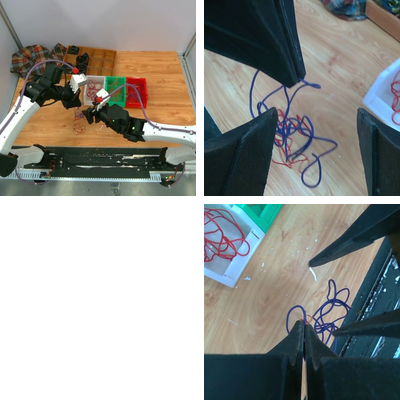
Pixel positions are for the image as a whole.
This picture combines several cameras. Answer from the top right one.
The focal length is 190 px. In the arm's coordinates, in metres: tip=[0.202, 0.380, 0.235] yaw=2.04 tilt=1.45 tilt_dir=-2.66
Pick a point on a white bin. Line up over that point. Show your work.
White bin: pixel (388, 113)
Where the gripper would land: (333, 169)
Error right in the picture ≈ 0.099 m
Error up in the picture ≈ 0.081 m
Picture right, in the arm's axes = (cos(yaw), sin(yaw)) = (cos(2.04), sin(2.04)) = (-0.452, 0.892)
Picture up, in the arm's axes = (-sin(yaw), cos(yaw)) = (-0.892, -0.452)
Move = error right × picture right + error up × picture up = 0.099 × (-0.452, 0.892) + 0.081 × (-0.892, -0.452) = (-0.117, 0.052) m
New position = tip + move = (0.202, 0.380) + (-0.117, 0.052) = (0.085, 0.432) m
Length of the move = √((-0.117)² + 0.052²) = 0.128 m
Lined up already (within 0.02 m)? 0.128 ≥ 0.02, so no
